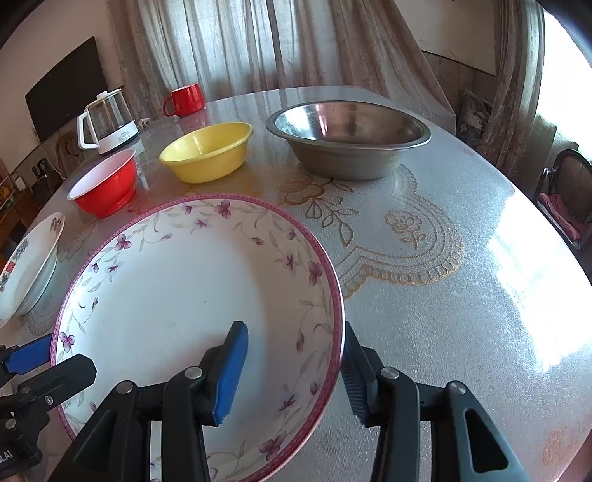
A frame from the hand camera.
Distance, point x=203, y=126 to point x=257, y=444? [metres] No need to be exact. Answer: Looks like 0.54 meters.
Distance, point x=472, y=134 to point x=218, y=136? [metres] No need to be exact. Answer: Looks like 2.45 meters.
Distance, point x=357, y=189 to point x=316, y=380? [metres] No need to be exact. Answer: Looks like 0.19 meters.
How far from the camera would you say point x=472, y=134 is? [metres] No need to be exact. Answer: I'd say 1.68 meters.
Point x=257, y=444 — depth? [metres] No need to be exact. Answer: That's 0.08 meters.
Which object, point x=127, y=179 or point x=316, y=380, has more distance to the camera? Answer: Point x=127, y=179 is further away.
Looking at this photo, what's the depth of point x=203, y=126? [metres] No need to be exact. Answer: Close to 0.45 meters.
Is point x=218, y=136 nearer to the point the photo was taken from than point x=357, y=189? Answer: Nope.
